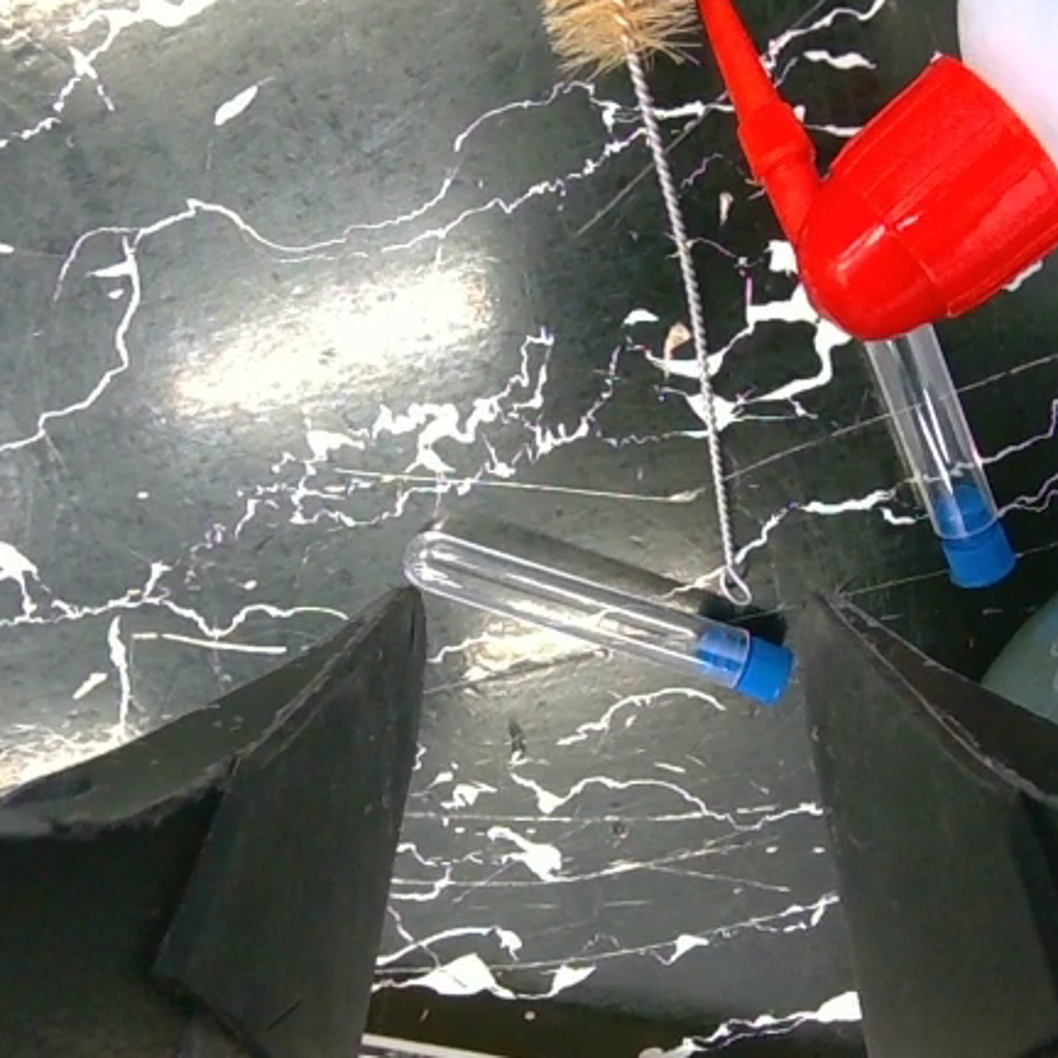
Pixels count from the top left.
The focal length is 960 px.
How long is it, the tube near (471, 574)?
3.4 inches
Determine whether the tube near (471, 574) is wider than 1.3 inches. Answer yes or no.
No
